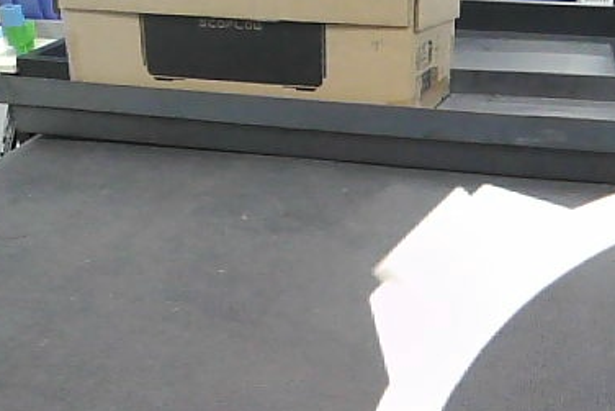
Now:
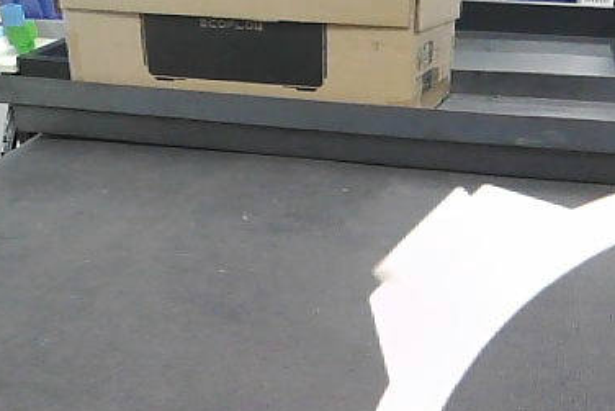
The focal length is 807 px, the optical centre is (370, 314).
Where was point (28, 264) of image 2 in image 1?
[27, 265]
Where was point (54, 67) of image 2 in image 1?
[53, 68]
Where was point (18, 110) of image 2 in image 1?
[18, 110]
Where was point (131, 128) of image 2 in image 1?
[130, 128]
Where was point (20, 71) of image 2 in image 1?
[19, 71]
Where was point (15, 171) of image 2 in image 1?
[14, 171]
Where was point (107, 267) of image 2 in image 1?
[106, 268]
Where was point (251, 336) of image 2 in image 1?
[250, 337]
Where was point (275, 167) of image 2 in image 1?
[275, 167]
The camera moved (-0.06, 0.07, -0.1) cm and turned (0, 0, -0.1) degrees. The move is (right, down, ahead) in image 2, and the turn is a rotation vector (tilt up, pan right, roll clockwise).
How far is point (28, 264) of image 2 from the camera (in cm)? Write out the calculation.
Match in image 1: (27, 265)
Lens distortion: small
Without the rotation = (27, 265) rotated by (0, 0, 0.1) degrees = (27, 264)
Parallax in x = 27 - 28 = -1 px, too small to triangulate
Depth by eye ≈ 82.6 cm
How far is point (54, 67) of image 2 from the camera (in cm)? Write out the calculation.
Match in image 1: (53, 68)
Lens distortion: small
Without the rotation = (53, 68) rotated by (0, 0, 0.1) degrees = (53, 67)
Parallax in x = 53 - 54 = -1 px, too small to triangulate
Depth by eye ≈ 117.8 cm
